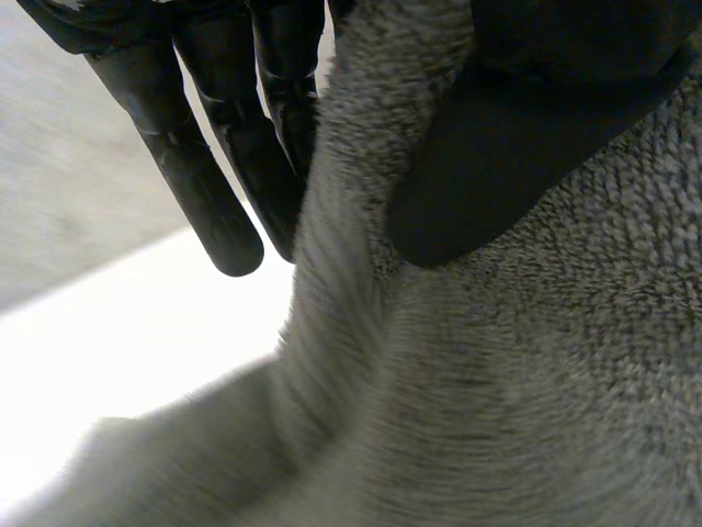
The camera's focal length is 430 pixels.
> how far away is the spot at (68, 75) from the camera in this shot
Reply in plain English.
It's roughly 58.3 centimetres from the lens.
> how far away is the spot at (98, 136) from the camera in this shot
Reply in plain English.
It's roughly 61.3 centimetres from the lens.
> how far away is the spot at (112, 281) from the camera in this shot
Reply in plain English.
It's roughly 56.1 centimetres from the lens.
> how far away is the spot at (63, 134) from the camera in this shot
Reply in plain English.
It's roughly 57.6 centimetres from the lens.
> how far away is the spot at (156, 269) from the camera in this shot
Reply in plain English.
It's roughly 58.1 centimetres from the lens.
